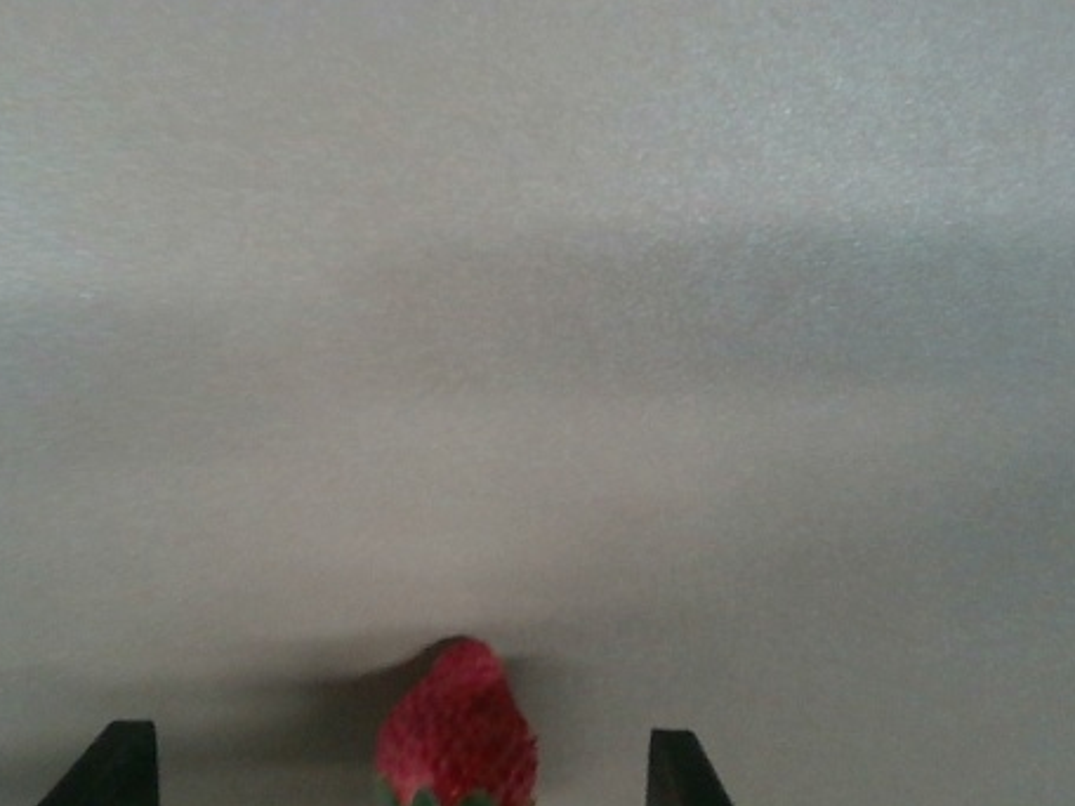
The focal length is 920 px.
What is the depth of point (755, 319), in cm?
17.4
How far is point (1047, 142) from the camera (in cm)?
17.3
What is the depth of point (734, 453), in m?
0.179
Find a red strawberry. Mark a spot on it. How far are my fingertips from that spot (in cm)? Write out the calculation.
Where the fingertips would meet: pixel (402, 786), depth ≈ 16.4 cm
Red strawberry: pixel (456, 755), depth ≈ 16.0 cm
Ahead = object depth − fingertip depth = 16.0 − 16.4 = -0.4 cm
Right of the fingertips ≈ 1.0 cm
Down from the fingertips ≈ -0.7 cm
Straight-line distance = √(ahead² + right² + down²) = √((-0.4)² + 1.0² + (-0.7)²) = 1.3 cm
